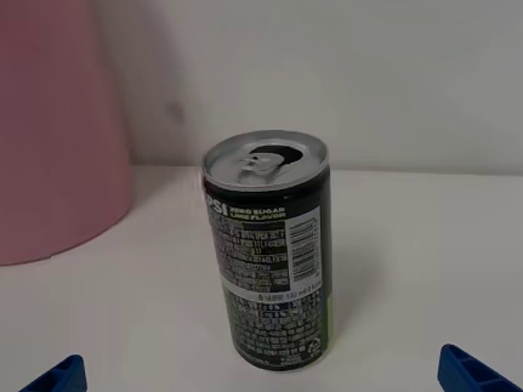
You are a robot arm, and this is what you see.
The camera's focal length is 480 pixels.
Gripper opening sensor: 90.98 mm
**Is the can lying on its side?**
No, it's upright

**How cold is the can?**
I can't tell the can's temperature from a photo.

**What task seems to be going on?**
Probably picking up the can

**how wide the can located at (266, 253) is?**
5.0 cm.

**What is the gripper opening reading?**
90.98 mm

